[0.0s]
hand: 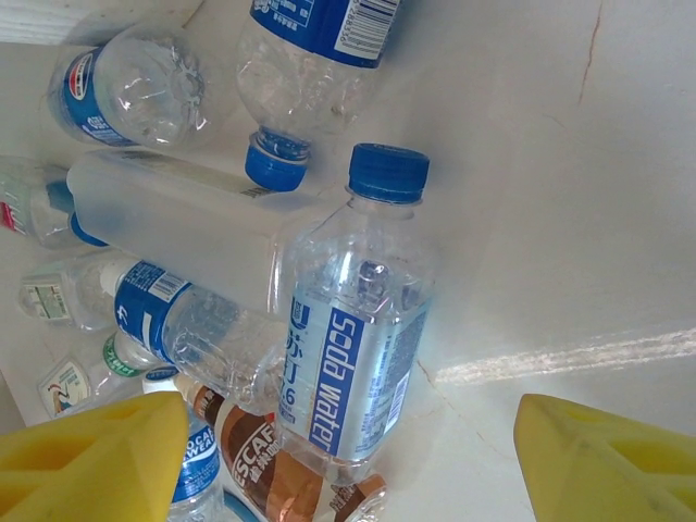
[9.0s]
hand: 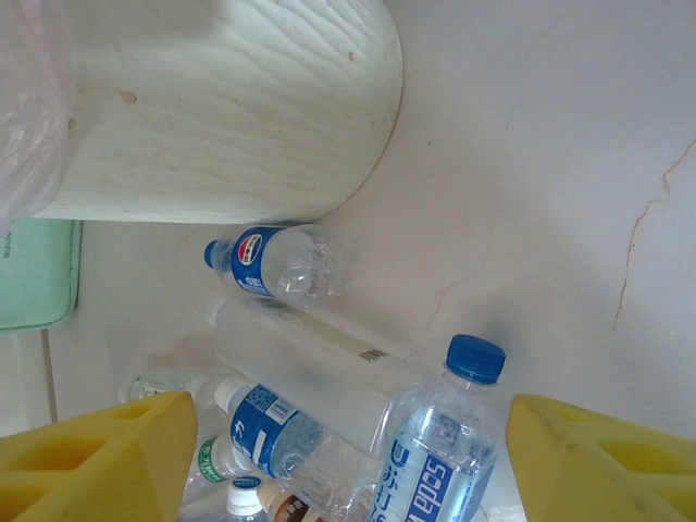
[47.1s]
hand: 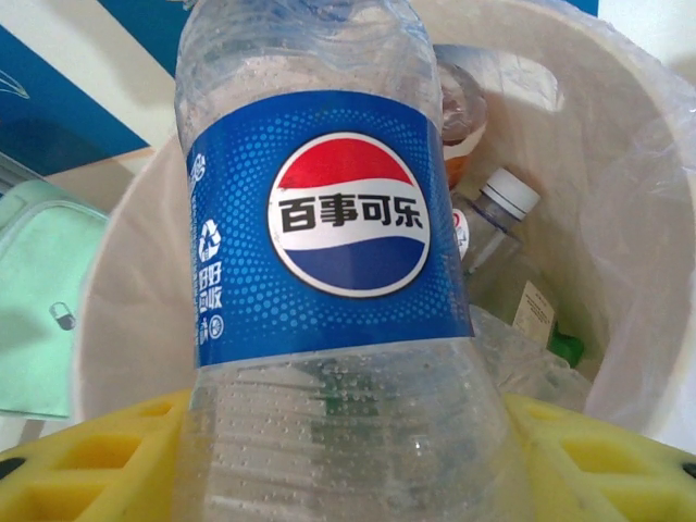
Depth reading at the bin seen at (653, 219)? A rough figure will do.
Around 129 millimeters.
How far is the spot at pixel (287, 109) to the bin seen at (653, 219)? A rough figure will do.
Around 116 millimeters.
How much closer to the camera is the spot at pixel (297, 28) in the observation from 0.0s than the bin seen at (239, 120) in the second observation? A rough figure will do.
59 millimeters.
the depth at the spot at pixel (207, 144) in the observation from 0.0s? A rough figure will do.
Around 272 millimeters.
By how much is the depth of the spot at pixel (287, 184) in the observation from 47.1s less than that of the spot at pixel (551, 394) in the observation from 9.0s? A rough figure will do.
173 millimeters.
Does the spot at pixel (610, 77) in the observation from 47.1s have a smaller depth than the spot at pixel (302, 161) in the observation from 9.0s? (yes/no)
Yes.
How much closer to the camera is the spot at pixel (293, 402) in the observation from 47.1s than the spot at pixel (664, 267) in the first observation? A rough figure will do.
89 millimeters.
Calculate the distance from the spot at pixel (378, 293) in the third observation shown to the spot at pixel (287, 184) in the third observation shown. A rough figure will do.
Around 27 millimeters.
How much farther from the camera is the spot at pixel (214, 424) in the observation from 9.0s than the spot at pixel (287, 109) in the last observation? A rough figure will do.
292 millimeters.
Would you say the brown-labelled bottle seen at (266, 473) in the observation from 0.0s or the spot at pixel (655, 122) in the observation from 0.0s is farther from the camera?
The brown-labelled bottle seen at (266, 473) in the observation from 0.0s.
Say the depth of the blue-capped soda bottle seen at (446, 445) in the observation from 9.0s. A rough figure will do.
Around 243 millimeters.
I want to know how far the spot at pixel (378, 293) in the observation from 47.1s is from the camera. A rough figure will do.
Around 79 millimeters.
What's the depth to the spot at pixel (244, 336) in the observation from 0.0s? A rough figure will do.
Around 227 millimeters.
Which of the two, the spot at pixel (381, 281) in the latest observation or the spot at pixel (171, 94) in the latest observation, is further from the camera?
The spot at pixel (171, 94) in the latest observation.
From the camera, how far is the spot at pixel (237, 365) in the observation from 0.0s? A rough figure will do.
Around 226 millimeters.
